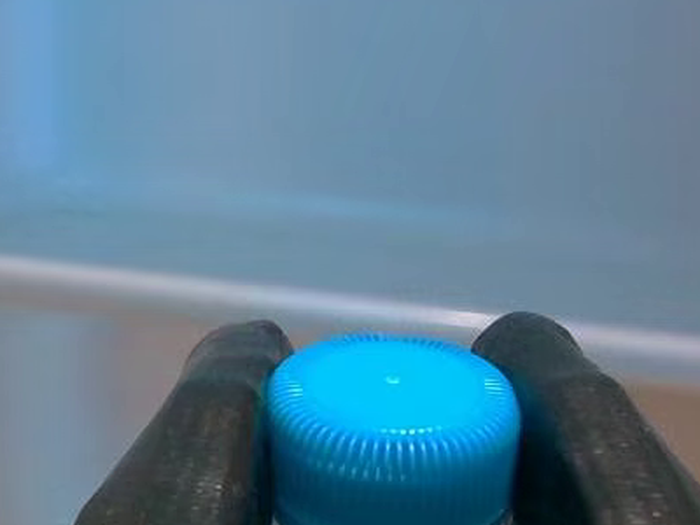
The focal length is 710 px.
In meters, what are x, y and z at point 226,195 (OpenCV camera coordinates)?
(-0.035, -0.019, 0.199)

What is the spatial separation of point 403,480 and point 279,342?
1.16 inches

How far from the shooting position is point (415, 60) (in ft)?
0.62

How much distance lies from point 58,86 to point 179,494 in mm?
159

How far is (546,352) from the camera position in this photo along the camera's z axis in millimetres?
83

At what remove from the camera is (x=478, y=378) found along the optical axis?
8.0 cm

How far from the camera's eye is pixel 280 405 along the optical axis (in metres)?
0.07

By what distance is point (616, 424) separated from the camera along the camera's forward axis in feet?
0.22

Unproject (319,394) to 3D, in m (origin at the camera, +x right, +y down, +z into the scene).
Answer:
(-0.003, 0.014, 0.076)

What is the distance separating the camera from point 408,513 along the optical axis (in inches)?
2.72

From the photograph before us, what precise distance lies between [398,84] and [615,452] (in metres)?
0.14

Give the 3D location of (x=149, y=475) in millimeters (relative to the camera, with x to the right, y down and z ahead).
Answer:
(-18, 19, 61)

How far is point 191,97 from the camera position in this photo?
19.6 cm

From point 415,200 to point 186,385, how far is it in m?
0.13

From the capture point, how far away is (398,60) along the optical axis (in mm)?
190

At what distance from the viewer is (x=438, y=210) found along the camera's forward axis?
19.5cm

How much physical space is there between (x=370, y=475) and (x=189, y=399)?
0.02m
